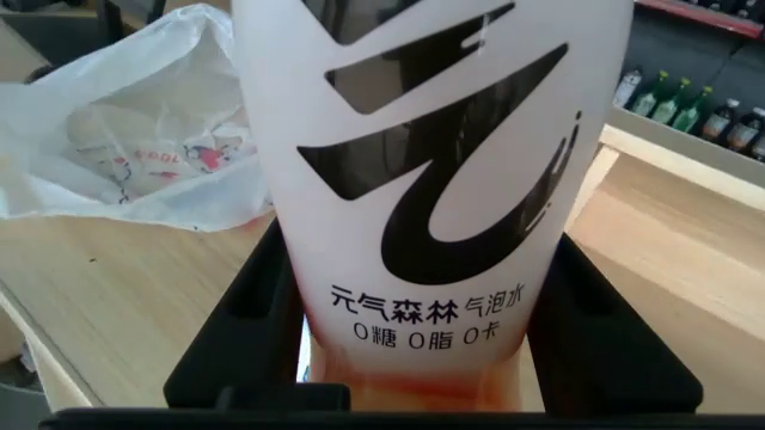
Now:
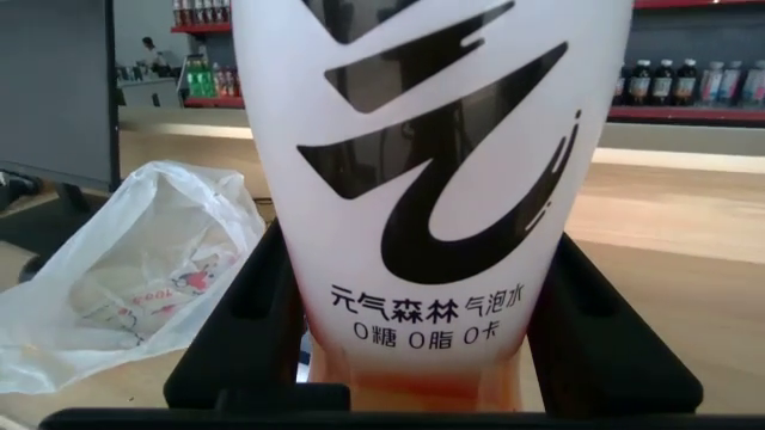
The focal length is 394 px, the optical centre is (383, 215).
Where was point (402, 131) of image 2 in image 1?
moved
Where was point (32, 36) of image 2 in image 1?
out of view
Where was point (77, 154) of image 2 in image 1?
out of view
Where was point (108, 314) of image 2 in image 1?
[102, 157]
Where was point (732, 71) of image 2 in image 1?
out of view
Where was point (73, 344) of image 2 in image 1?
[50, 174]
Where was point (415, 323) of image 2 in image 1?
moved
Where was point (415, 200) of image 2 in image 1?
on the gripper
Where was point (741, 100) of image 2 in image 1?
out of view
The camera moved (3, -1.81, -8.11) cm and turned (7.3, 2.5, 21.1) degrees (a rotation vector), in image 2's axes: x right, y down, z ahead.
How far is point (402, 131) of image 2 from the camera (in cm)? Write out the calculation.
Same point in image 1: it moved, so can't triangulate
Depth by eye: about 5.6 cm
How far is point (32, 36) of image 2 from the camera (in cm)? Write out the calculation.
Same point in image 1: out of view, so can't triangulate
Depth by eye: about 60.9 cm
